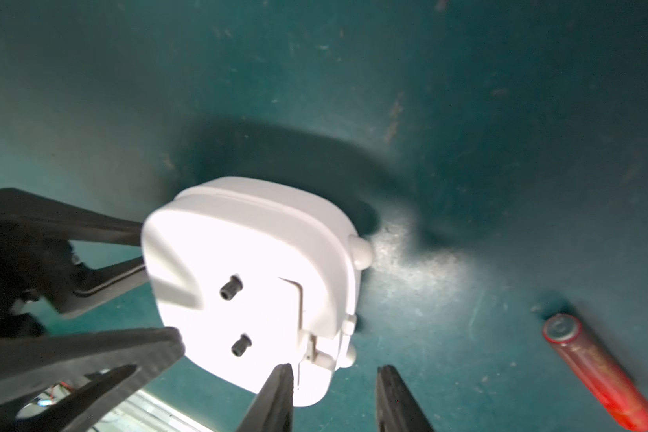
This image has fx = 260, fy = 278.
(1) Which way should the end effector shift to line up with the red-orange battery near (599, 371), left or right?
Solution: Right.
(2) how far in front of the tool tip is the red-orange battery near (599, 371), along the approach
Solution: Roughly 0.8 cm.
